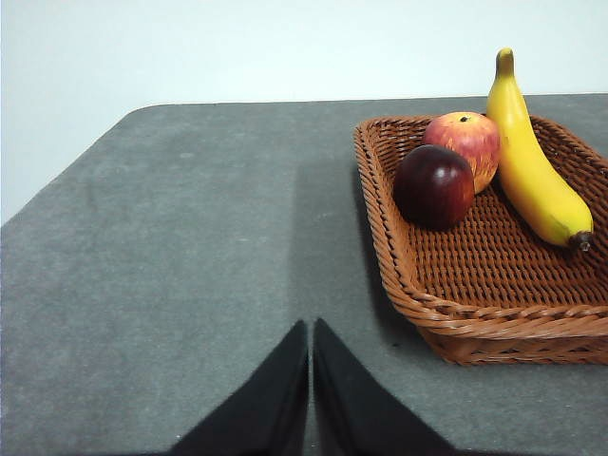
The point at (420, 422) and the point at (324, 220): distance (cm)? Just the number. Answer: 32.1
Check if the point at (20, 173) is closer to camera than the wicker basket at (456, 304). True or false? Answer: False.
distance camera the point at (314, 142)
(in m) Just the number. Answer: 0.552
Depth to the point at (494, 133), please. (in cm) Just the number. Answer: 36.9
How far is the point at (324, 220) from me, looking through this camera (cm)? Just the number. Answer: 39.2
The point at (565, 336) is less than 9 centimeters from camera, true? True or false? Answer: False.
